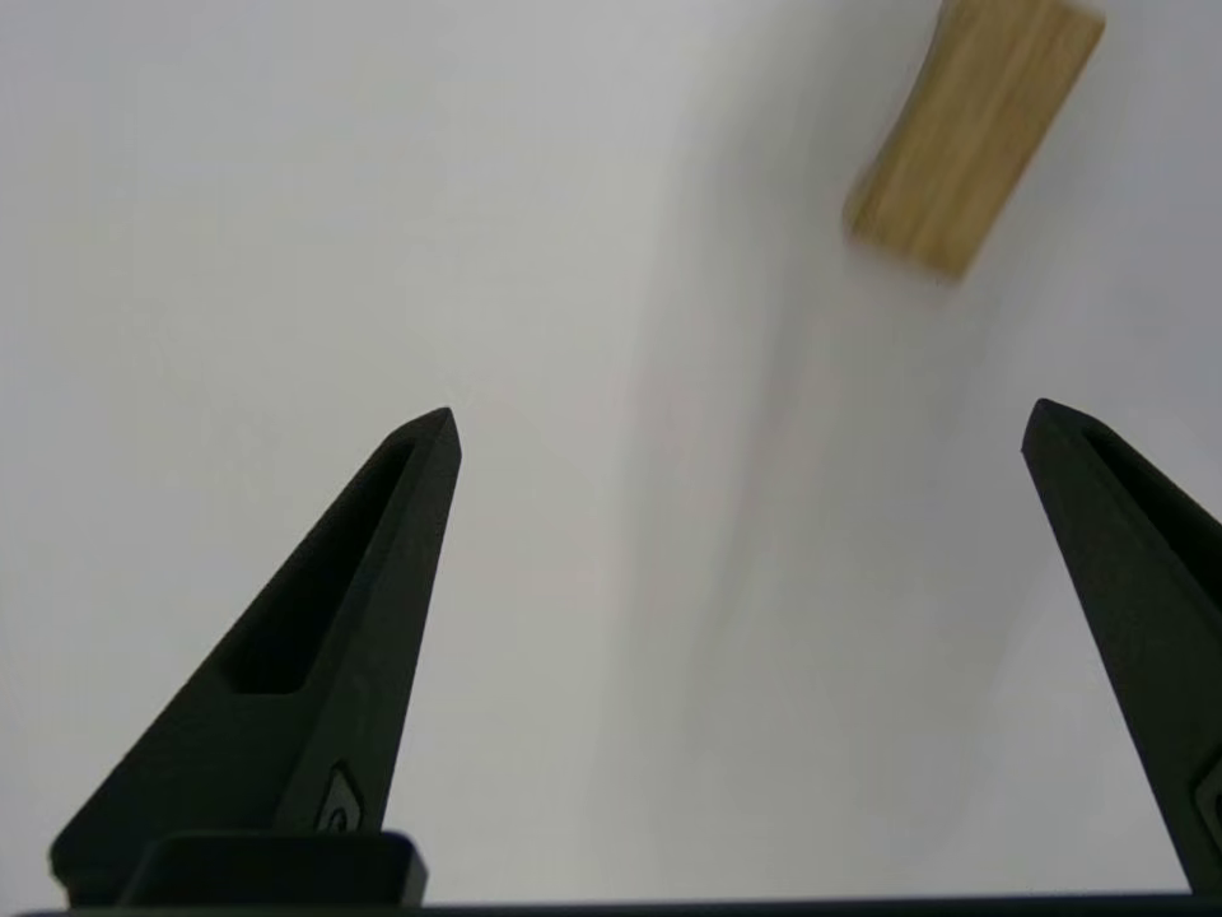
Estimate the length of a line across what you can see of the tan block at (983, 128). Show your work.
Real size ≈ 2.9 cm
Endpoints: (911, 93), (1034, 153)
Apparent size = √((1034 − 911)² + (153 − 93)²) = 137 px
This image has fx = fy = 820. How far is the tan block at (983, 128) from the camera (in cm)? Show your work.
Distance from the camera = focal length × real size ÷ apparent size = 820 × 2.9 ÷ 137 = 17.4 cm
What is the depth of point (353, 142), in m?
0.223
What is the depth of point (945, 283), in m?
0.219
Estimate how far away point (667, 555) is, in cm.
26.9
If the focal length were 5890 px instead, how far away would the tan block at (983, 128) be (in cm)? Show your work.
Distance from the camera = focal length × real size ÷ apparent size = 5890 × 2.9 ÷ 137 = 124.7 cm
